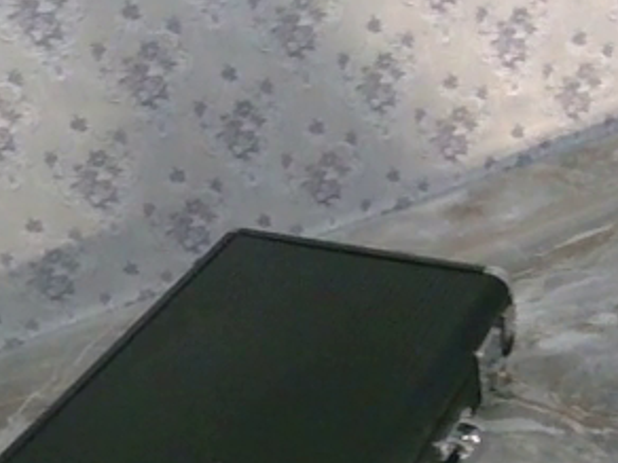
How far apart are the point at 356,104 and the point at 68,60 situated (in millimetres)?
225

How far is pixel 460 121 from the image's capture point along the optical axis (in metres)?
0.711

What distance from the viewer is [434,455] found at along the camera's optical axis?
0.426 metres

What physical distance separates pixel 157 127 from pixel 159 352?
0.661 feet

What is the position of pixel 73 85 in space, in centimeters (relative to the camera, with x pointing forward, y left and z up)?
(58.2, 16.7, 10.3)

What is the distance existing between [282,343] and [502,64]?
34.7 cm

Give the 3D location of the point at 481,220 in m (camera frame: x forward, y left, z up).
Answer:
(0.662, -0.132, 0.007)

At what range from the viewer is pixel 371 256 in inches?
20.73

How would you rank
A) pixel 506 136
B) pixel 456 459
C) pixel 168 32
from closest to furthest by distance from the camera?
1. pixel 456 459
2. pixel 168 32
3. pixel 506 136

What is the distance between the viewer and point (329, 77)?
65.1 cm

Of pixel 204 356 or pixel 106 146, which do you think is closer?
pixel 204 356

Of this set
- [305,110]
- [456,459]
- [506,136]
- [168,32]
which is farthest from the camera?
[506,136]

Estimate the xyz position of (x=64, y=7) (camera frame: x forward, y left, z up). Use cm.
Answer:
(55.8, 16.5, 15.1)

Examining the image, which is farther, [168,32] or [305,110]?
[305,110]

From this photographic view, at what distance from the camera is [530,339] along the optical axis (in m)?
0.542

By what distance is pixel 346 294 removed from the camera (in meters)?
0.500

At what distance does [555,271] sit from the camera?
1.950 feet

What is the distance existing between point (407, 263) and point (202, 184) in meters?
0.206

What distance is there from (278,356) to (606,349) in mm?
208

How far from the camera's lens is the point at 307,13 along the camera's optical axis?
622mm

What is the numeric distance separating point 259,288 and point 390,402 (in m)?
0.134

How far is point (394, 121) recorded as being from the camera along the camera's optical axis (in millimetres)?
689

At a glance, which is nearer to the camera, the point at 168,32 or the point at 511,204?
the point at 168,32
